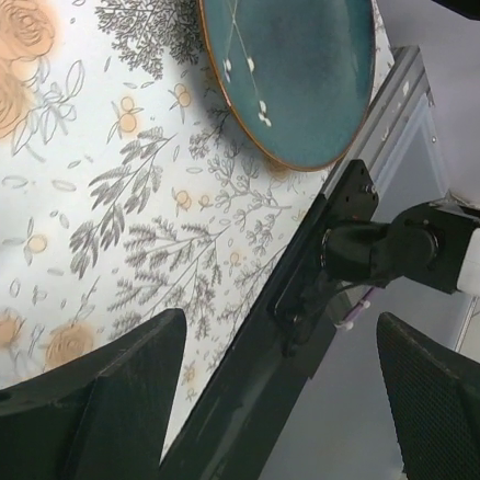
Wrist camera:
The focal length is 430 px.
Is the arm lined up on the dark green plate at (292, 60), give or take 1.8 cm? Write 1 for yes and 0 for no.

0

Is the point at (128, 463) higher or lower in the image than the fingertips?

lower

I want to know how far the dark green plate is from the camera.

35.0 cm

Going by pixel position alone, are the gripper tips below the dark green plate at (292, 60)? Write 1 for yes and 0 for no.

1

